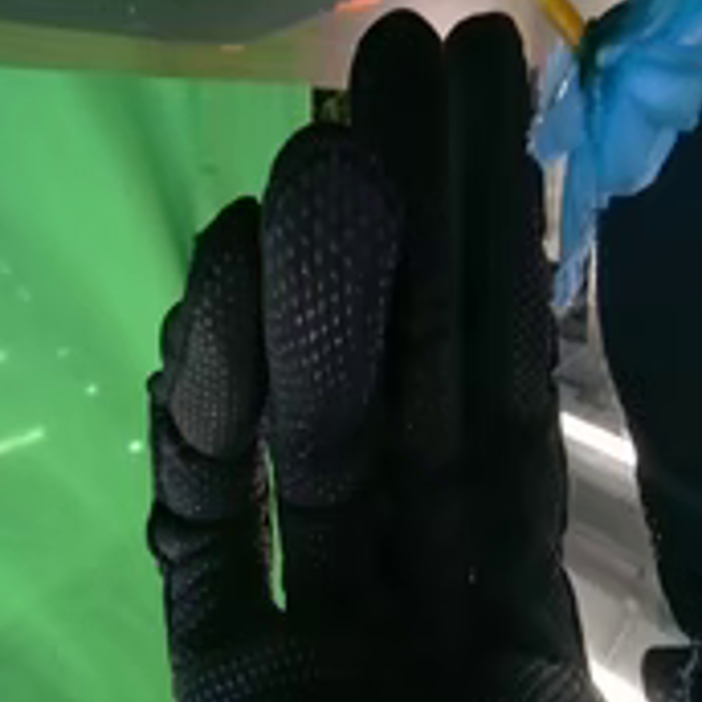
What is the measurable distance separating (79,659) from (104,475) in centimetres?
27.1

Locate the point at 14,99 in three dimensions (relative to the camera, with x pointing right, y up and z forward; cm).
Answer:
(-68.1, 28.6, 99.4)

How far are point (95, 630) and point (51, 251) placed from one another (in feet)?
1.752

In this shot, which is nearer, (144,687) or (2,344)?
(2,344)

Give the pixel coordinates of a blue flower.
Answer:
(650, 67)

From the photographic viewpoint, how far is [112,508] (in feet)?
3.854

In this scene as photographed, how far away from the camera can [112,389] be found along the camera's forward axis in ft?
3.749

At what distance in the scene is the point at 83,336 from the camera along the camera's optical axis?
43.41 inches

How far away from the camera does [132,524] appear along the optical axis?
1204 millimetres

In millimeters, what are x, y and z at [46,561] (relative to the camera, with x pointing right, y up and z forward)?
(-707, -277, 1124)

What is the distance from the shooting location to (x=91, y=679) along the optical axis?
1198 millimetres

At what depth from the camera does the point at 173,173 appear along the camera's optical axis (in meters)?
1.156

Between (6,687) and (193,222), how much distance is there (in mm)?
742

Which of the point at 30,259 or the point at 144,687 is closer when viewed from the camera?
the point at 30,259

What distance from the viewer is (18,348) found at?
3.439 feet

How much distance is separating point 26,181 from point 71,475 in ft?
1.244

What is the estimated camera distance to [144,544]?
122.4 cm
